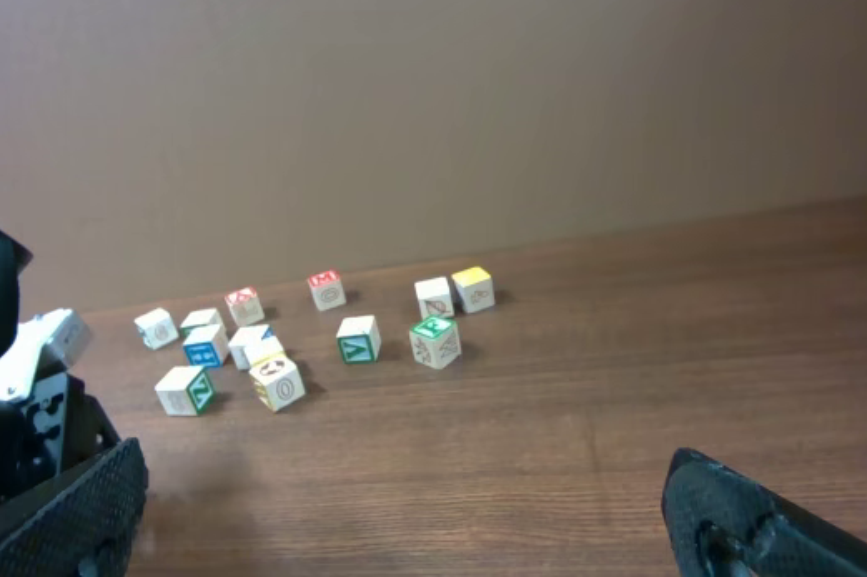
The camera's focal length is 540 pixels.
### Which direction, right or left, is a sideways-moving arm going if it passes over the pale cube @ [278, 378] before the football cube @ [433, 335]?
right

### Should I advise someone starting from the football cube @ [433, 335] to search to the left in the image for the pale cube @ [278, 378]?
yes

### If the robot turns its camera a little to the left, does the green-faced cube @ [185, 391] move toward the middle of the view?
yes

### Viewed in portrait after a clockwise quarter-turn, does the green-faced cube @ [185, 391] lie toward the bottom or top?
top

